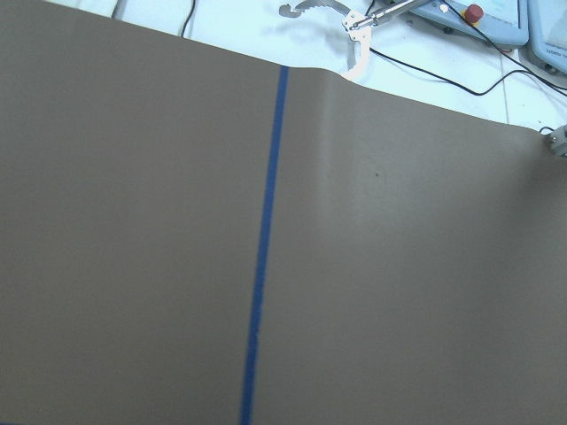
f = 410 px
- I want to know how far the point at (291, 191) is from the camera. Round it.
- The point at (291, 191) sits about 43cm away.
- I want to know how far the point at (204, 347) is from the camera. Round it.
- The point at (204, 347) sits about 36cm away.
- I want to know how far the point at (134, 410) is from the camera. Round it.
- The point at (134, 410) sits about 34cm away.
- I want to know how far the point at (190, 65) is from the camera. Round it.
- The point at (190, 65) sits about 46cm away.
